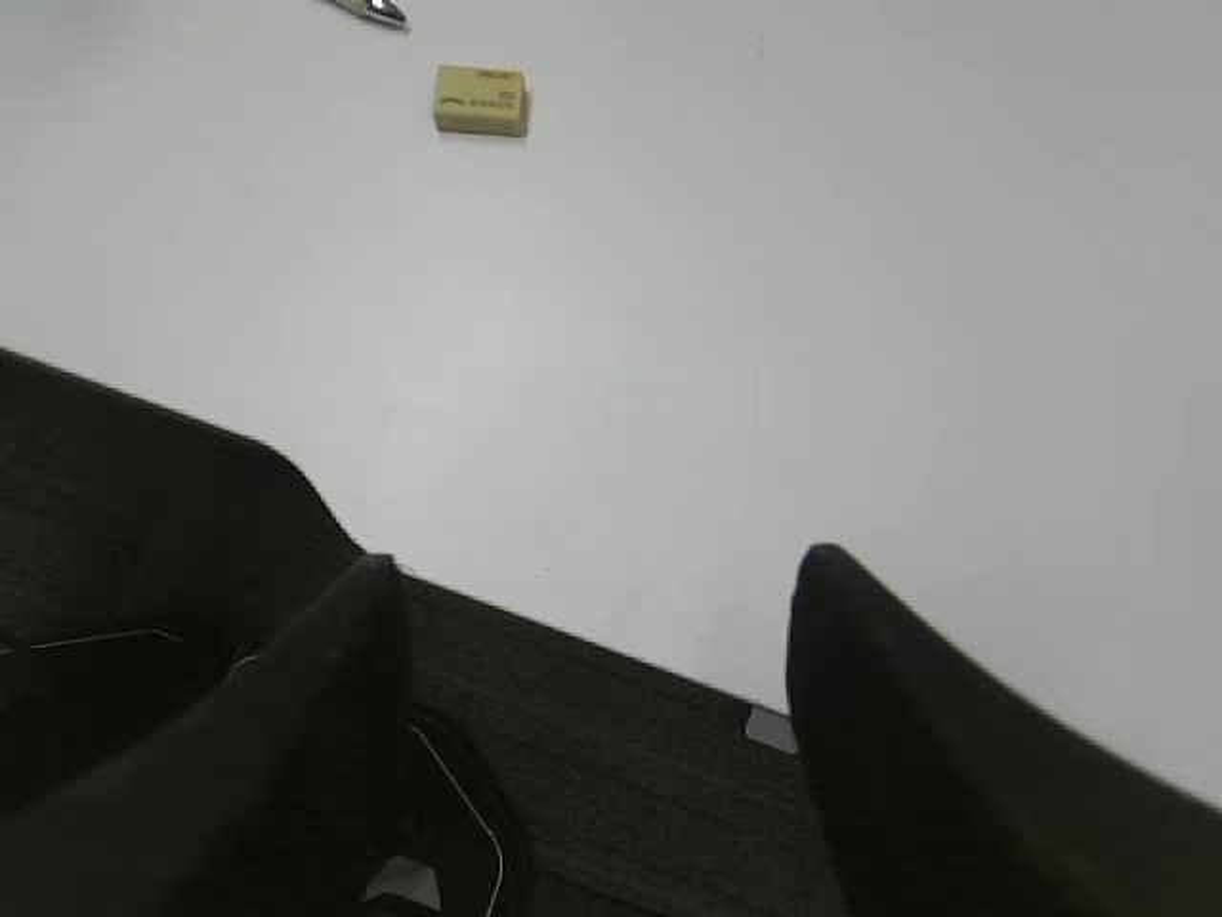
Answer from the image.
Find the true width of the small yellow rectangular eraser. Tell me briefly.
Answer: Roughly 3.2 cm.
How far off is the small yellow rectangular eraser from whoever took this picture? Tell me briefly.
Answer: The camera is 34.1 cm from the small yellow rectangular eraser.
